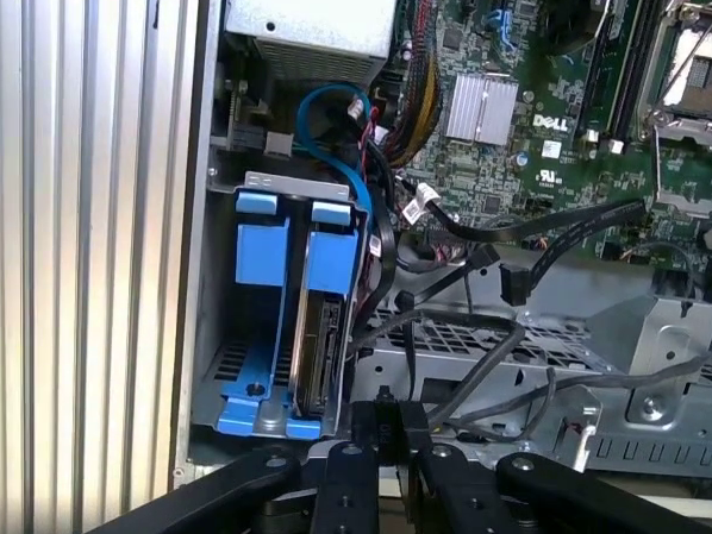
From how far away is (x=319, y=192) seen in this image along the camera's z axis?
0.655 ft

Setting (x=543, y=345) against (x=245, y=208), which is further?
(x=543, y=345)

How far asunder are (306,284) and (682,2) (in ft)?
1.089

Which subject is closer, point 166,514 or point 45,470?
point 166,514

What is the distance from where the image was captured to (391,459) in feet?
0.466

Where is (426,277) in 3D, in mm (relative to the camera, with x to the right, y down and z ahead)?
(54, 8, 358)

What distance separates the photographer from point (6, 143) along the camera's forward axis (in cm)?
32.2

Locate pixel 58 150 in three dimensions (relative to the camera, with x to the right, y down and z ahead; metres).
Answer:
(-0.210, -0.082, 0.327)

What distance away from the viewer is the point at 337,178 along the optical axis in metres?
0.253

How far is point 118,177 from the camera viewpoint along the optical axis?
0.336 metres

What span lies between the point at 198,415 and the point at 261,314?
5.15 inches

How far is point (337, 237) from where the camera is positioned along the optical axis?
204 mm

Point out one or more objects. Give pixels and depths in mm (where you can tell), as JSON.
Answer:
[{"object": "black disk wire", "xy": [467, 378]}, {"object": "perforated metal cage", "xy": [538, 365], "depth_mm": 292}]

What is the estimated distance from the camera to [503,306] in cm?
37.9

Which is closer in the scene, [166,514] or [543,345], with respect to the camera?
[166,514]

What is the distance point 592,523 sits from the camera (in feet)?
0.292

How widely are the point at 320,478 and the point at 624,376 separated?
216mm

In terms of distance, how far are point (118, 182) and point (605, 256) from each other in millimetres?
368
